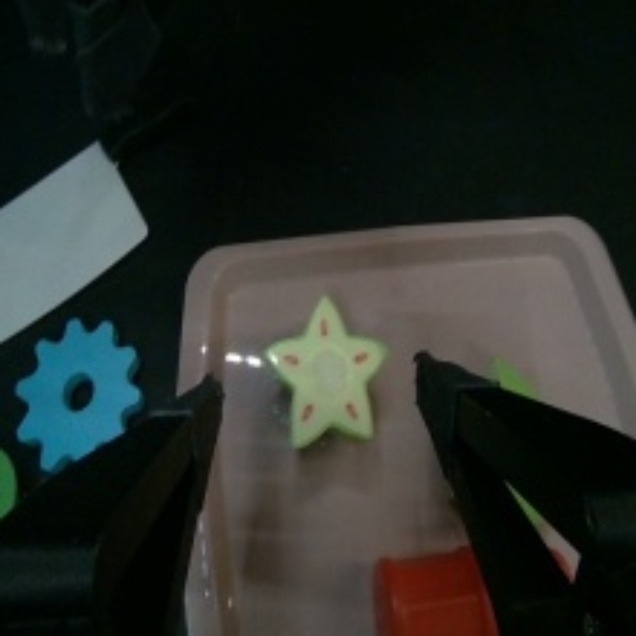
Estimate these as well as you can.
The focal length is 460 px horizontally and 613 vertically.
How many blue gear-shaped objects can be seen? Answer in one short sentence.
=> There is one blue gear-shaped object.
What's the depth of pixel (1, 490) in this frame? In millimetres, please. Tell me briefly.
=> Around 198mm.
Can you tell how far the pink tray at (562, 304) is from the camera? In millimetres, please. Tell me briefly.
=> 243mm, roughly.
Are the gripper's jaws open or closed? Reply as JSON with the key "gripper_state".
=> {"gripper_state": "open"}
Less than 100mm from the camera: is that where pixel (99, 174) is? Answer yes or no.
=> no
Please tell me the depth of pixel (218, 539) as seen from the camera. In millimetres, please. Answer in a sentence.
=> Its depth is about 196mm.
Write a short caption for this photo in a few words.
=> Gripper above a toy fruit slice
